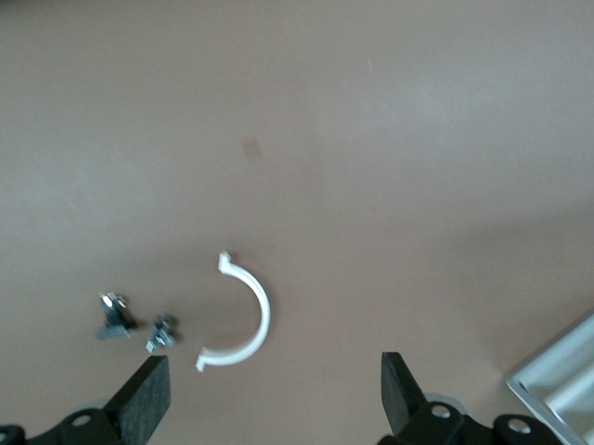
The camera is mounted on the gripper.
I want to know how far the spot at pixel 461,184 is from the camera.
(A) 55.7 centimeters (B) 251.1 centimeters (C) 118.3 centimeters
A
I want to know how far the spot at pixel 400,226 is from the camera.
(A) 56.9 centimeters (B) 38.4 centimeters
A
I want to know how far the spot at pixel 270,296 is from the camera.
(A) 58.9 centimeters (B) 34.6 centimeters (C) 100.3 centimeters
A
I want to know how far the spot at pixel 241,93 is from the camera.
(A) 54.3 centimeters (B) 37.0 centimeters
A
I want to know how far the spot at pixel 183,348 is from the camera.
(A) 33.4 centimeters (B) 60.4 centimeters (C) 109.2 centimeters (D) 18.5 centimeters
B
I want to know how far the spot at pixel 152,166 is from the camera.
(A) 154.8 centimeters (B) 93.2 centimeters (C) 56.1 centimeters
C
